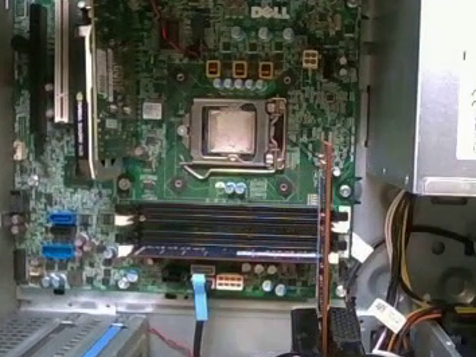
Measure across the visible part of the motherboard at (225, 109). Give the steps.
Actual size ≈ 24.4 cm
Opposite edges: (15, 101), (357, 115)
Apparent size = √((357 - 15)² + (115 - 101)²) = 342 px
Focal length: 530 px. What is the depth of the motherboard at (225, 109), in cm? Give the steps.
Distance = focal length · actual size / apparent size = 530 · 24.4 / 342 = 37.8 cm
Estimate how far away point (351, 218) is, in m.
0.38
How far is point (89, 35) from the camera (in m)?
0.30
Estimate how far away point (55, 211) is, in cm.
38.3
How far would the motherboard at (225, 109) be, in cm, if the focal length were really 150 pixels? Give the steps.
Distance = focal length · actual size / apparent size = 150 · 24.4 / 342 = 10.7 cm
